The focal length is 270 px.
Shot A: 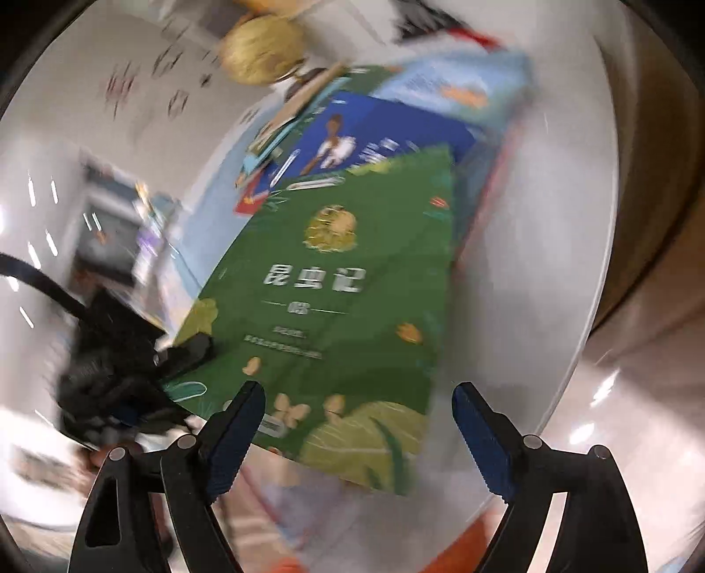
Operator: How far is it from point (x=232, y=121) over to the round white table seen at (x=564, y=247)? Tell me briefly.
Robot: The distance is about 2.17 m.
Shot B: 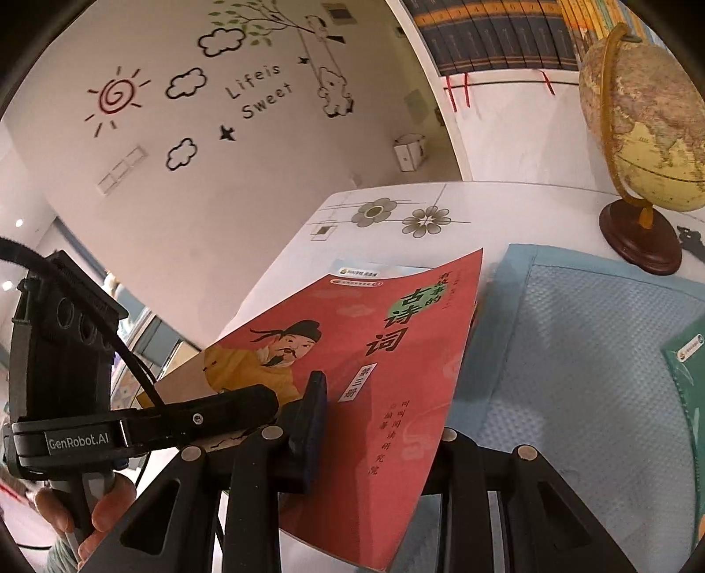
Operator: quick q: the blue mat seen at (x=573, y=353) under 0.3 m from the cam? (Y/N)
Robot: Y.
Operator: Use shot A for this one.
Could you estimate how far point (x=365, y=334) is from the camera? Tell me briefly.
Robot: Roughly 0.14 m.
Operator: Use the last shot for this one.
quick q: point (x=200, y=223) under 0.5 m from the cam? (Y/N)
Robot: N.
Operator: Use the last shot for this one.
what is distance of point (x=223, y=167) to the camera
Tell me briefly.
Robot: I'd say 1.07 m.
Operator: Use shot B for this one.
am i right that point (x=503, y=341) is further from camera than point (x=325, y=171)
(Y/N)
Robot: N.
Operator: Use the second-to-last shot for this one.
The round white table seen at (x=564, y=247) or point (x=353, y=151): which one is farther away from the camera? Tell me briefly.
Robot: Point (x=353, y=151), by depth.
